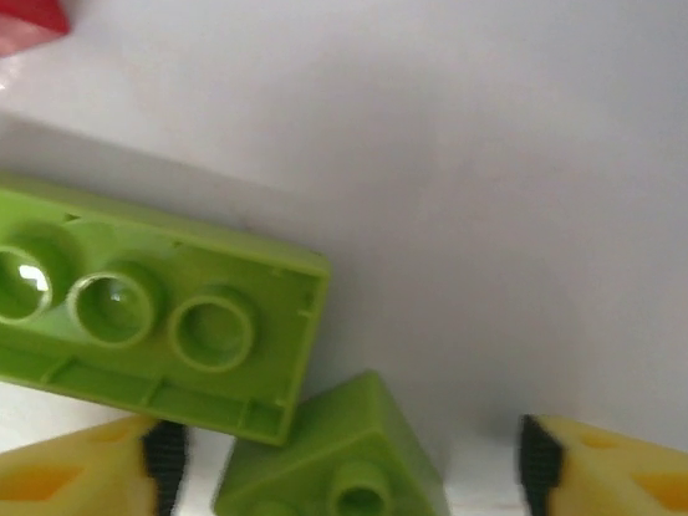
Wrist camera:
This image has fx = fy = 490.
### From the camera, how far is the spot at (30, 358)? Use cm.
8.1

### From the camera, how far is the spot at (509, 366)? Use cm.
9.2

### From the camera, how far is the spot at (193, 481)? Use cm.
9.9

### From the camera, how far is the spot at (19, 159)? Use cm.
8.2

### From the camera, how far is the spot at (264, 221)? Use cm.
8.5

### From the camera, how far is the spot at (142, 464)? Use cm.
7.7

